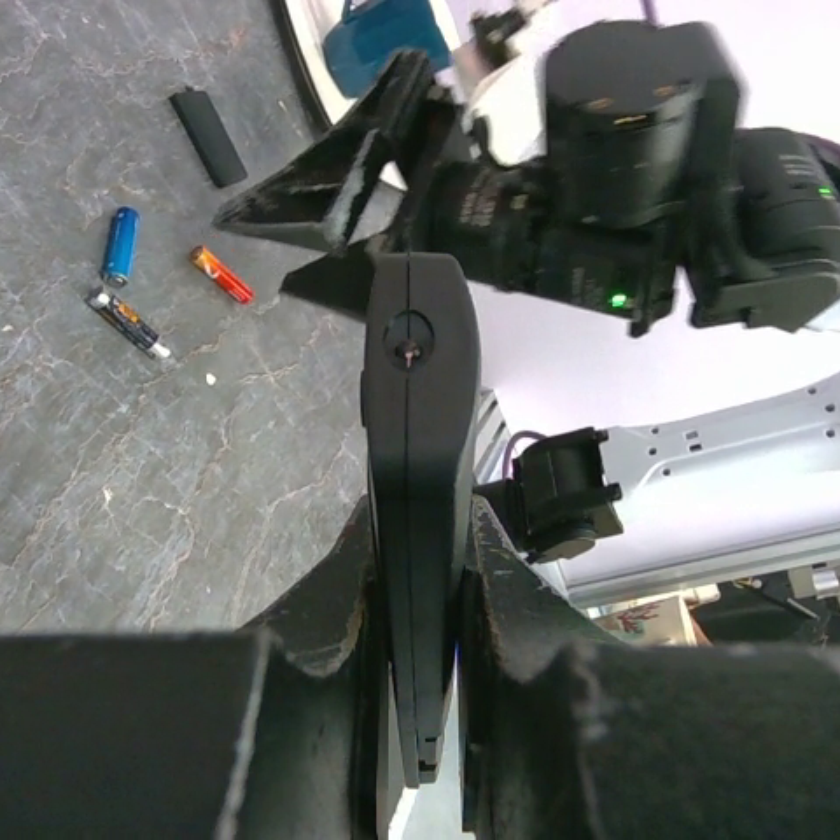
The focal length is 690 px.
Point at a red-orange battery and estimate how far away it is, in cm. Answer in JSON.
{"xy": [214, 270], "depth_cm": 37.8}
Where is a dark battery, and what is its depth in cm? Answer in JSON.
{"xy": [105, 305], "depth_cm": 29.6}
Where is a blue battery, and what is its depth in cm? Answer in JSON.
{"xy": [125, 223], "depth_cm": 32.0}
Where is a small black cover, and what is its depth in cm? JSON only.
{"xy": [195, 109], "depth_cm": 41.1}
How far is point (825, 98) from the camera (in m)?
0.678
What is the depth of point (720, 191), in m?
0.267
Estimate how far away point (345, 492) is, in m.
0.456
